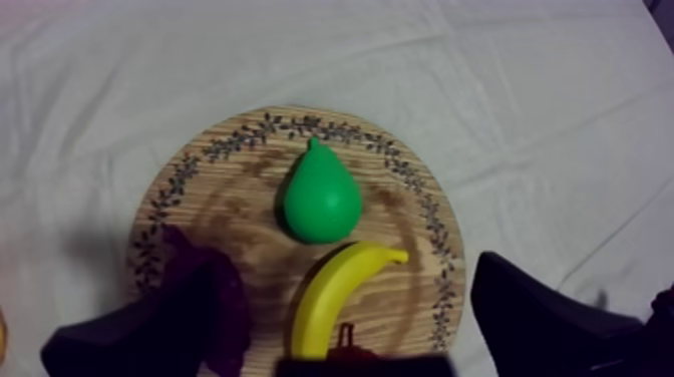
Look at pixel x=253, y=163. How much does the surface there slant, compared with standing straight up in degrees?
75 degrees
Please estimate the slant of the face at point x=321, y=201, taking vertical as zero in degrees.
70 degrees
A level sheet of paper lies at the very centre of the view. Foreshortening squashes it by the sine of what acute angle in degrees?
71 degrees
